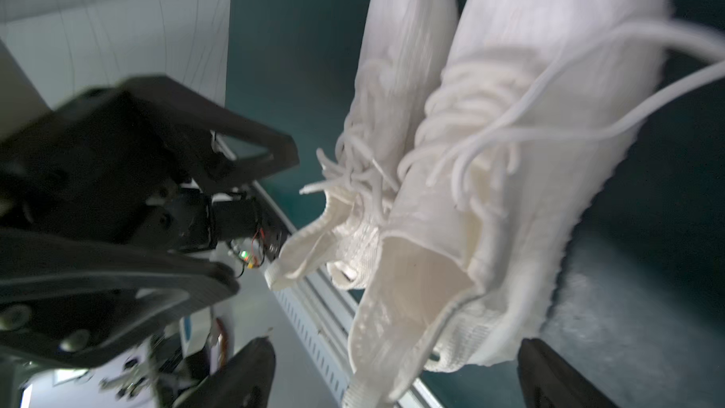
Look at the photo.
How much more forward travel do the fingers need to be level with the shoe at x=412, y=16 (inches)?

Roughly 6 in.

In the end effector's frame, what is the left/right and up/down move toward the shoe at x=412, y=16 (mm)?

Right by 14 mm and up by 111 mm.

